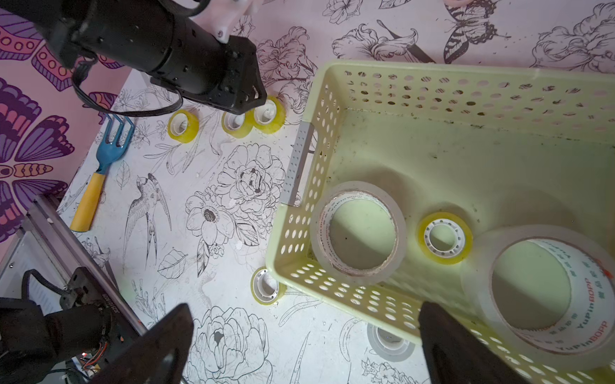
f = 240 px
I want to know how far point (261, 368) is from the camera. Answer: 11.9 inches
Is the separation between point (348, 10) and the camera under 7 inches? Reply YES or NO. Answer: NO
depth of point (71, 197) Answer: 18.4 inches
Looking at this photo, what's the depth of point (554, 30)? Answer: 9.9 inches
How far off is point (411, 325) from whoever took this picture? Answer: 7.9 inches
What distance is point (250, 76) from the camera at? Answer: 8.7 inches
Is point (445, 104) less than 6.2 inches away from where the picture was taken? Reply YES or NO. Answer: NO
